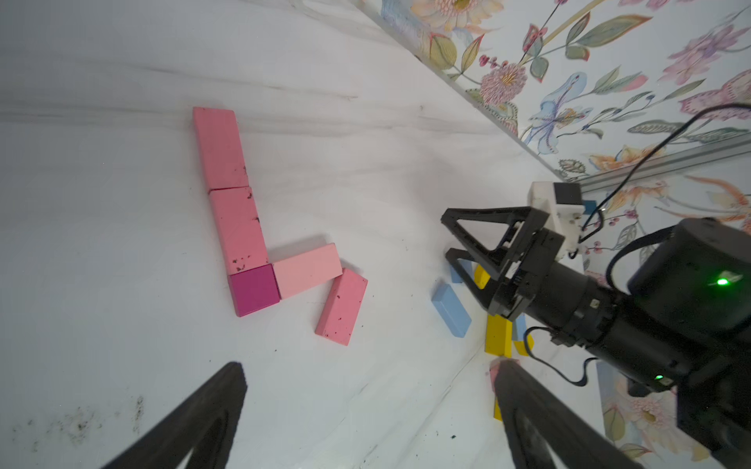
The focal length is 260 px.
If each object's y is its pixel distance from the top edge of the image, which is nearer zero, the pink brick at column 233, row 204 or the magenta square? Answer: the pink brick
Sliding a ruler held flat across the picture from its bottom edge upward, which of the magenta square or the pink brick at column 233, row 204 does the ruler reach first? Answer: the magenta square
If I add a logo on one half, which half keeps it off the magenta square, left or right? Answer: right
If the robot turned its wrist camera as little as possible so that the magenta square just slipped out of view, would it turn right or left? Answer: right
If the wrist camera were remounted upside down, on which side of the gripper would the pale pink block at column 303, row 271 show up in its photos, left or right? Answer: right
